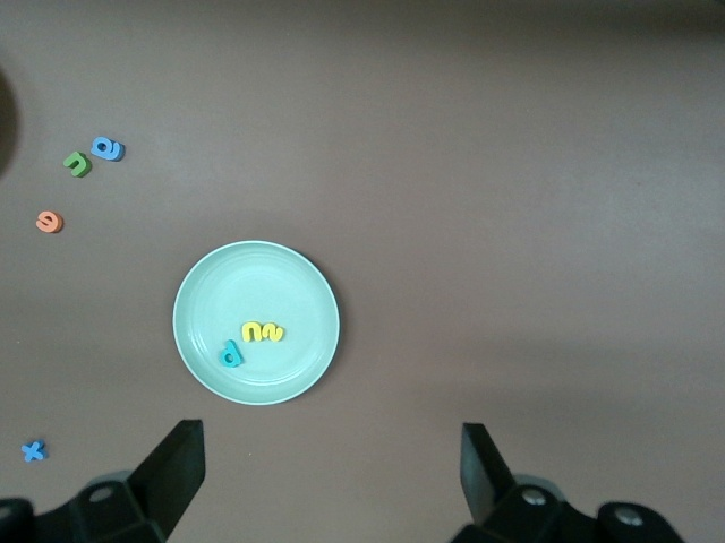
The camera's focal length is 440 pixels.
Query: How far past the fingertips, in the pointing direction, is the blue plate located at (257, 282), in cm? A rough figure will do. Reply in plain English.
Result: Ignoring sideways offset, the blue plate located at (257, 282) is ahead of the fingertips along the tool axis by 37 centimetres.
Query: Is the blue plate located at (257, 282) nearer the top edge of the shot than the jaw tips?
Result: Yes.
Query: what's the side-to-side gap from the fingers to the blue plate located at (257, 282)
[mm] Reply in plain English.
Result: The lateral move that lines the hand up with the blue plate located at (257, 282) is 117 millimetres to the left.
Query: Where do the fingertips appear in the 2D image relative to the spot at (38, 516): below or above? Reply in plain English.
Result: In the 2D image, the fingertips are above the spot at (38, 516).
